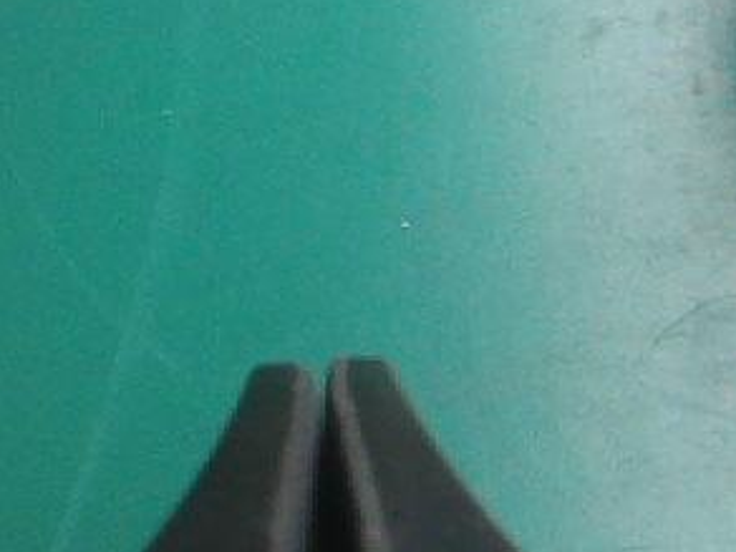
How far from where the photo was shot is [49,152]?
0.340m

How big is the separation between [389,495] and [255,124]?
252 mm

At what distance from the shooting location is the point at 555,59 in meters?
0.334

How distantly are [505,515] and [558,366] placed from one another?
37mm

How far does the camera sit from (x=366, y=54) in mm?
343

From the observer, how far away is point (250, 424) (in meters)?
0.104

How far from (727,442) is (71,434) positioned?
5.89 inches

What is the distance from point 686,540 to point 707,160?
9.5 centimetres

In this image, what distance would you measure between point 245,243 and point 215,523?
0.765ft

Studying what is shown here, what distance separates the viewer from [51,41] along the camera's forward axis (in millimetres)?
359

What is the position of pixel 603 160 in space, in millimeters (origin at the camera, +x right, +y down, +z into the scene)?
(60, -30, 318)

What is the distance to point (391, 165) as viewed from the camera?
1.067 ft

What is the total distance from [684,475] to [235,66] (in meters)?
0.160

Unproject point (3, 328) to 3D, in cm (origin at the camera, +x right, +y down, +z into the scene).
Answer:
(-9.2, 1.3, 31.7)

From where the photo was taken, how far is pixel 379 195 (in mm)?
321

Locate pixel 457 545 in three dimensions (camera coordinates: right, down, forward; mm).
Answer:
(6, 18, 87)

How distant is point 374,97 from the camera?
0.336m

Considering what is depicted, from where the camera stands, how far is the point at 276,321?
0.309 meters
